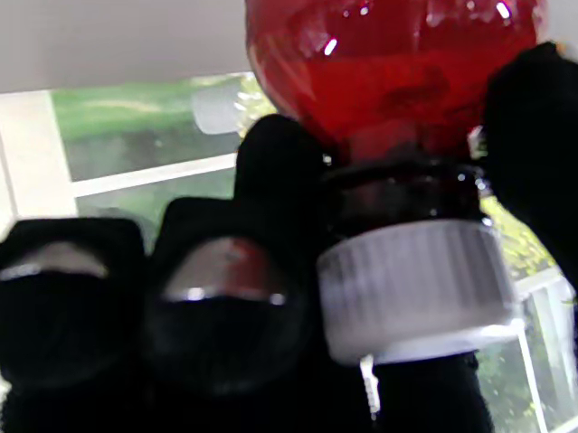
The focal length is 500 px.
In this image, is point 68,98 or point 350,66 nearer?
point 350,66

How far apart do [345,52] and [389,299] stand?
0.135 ft

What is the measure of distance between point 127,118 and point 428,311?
1.288ft

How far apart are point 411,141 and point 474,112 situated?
1.3 centimetres

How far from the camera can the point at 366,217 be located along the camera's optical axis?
0.08m

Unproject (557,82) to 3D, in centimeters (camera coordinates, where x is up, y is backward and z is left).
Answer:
(2.1, -7.6, -4.2)

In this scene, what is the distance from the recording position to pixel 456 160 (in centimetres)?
8.5

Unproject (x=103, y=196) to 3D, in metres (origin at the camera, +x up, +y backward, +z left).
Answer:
(0.017, -0.402, 0.152)

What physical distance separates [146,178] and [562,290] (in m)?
0.53

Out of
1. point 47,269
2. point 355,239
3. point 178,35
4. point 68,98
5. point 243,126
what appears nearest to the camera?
point 47,269

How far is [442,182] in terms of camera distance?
8.3 cm

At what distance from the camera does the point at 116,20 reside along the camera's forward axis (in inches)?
12.43

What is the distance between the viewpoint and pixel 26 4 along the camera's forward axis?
0.27 metres

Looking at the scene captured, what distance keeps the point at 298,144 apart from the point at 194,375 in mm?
47

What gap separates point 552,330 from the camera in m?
0.62

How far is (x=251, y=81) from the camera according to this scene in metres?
0.48

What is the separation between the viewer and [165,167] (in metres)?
0.43

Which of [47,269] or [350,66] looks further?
[350,66]

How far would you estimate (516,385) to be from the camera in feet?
1.92

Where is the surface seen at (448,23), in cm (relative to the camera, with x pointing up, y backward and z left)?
(3.1, -7.8, -2.6)

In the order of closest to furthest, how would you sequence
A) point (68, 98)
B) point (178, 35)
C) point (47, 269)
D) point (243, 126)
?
point (47, 269) → point (178, 35) → point (68, 98) → point (243, 126)

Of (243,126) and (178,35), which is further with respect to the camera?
(243,126)

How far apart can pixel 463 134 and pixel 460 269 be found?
0.03m
